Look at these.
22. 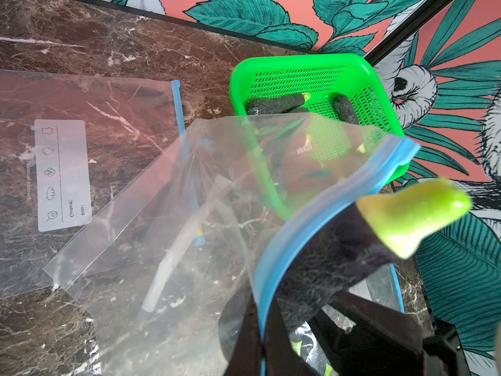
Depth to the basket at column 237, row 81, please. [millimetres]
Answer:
roughly 312 mm
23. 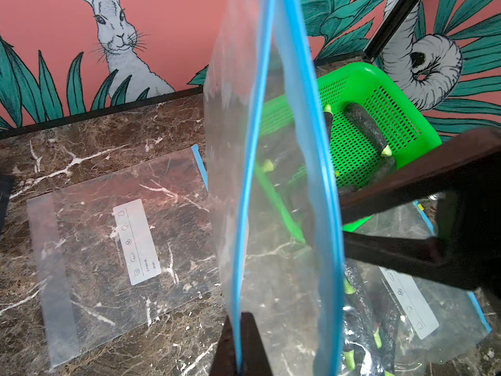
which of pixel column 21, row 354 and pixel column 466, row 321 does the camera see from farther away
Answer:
pixel column 466, row 321
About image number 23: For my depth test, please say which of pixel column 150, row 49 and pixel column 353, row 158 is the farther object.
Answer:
pixel column 353, row 158
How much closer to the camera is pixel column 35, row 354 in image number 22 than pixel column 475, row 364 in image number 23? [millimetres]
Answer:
208 mm
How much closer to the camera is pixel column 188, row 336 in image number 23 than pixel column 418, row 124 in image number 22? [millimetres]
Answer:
150 mm
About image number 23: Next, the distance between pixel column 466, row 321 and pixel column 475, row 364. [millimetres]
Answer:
roughly 66 mm
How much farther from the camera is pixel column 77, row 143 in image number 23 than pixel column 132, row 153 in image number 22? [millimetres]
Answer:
150 mm
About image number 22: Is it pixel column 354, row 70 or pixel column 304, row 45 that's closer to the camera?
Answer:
pixel column 354, row 70
